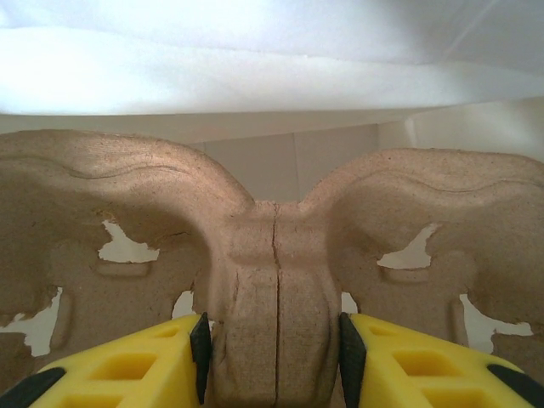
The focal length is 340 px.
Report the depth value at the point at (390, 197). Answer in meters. approximately 0.10 meters
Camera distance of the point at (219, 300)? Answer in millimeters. approximately 84 millimeters
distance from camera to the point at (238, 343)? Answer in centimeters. approximately 8 centimeters
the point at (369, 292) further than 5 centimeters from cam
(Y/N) Y
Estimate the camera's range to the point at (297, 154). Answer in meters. approximately 0.27 meters
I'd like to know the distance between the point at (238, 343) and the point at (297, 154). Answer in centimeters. approximately 21 centimeters
